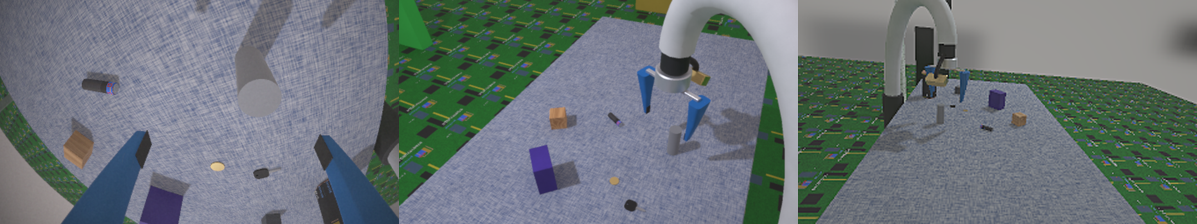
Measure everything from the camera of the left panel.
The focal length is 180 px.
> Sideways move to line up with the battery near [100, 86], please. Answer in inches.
left by 5.9 in
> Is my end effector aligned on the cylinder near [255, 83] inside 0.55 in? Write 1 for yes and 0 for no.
0
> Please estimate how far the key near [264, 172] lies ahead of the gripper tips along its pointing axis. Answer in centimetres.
around 8.4 cm
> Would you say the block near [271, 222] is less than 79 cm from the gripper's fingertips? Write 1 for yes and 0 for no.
1
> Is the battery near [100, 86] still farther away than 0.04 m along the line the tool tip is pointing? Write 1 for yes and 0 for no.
1
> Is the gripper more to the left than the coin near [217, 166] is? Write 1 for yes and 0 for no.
0
